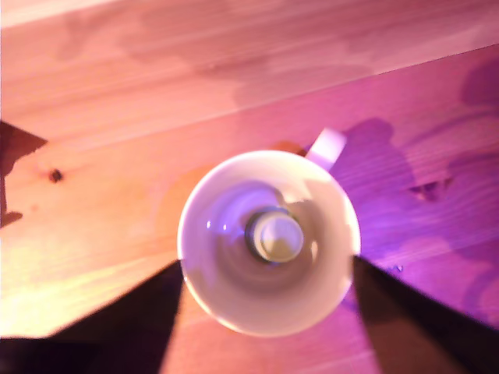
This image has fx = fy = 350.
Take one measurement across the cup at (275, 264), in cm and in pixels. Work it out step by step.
Actual size ≈ 7.9 cm
Opposite edges: (248, 153), (293, 332)
Apparent size = √((293 - 248)² + (332 - 153)²) = 185 px
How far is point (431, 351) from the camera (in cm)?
7.7
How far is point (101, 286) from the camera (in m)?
0.23
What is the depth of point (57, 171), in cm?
24.0
